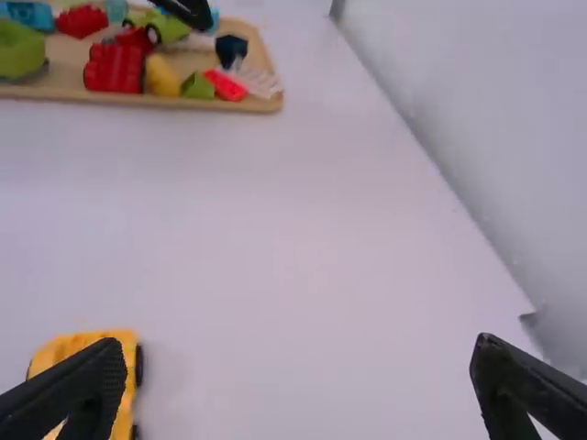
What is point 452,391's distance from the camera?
283 millimetres

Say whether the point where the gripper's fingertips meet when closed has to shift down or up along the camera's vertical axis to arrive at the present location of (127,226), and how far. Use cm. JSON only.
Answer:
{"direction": "up", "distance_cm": 3.3}

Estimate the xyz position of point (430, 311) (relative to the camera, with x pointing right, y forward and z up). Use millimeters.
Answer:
(125, 330, -80)

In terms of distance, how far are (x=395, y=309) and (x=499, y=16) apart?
36.6 centimetres

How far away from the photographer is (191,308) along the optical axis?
27.9cm

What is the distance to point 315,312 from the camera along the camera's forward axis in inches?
11.90

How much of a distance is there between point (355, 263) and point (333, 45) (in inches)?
20.15

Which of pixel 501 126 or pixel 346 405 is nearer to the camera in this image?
pixel 346 405

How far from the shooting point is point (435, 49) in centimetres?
51.9

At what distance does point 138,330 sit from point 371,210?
26.1 centimetres

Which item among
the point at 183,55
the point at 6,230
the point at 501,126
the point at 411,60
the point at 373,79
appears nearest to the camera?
the point at 6,230

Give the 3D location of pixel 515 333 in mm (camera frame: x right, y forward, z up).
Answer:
(208, 337, -103)

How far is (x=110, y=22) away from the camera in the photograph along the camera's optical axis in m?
0.532

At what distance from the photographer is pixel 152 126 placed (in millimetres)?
409

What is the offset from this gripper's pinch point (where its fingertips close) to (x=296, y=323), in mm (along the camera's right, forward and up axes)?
(1, 197, -45)

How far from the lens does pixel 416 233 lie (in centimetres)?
39.5

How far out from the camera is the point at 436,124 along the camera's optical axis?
1.719 ft

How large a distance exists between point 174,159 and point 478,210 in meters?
0.373

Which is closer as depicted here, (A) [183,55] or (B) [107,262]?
(B) [107,262]

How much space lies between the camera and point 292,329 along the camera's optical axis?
11.29 inches

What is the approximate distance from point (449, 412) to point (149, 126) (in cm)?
40.4

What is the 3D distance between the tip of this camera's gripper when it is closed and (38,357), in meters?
0.191

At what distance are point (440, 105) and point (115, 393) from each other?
1.763 ft

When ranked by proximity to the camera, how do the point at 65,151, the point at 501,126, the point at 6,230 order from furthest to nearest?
the point at 501,126 → the point at 65,151 → the point at 6,230

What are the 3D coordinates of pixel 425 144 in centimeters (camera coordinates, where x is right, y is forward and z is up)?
(19.8, 54.4, 12.1)

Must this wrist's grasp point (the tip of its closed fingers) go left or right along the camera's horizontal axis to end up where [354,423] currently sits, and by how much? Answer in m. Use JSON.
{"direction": "right", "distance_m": 0.041}

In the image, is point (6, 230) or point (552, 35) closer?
point (6, 230)
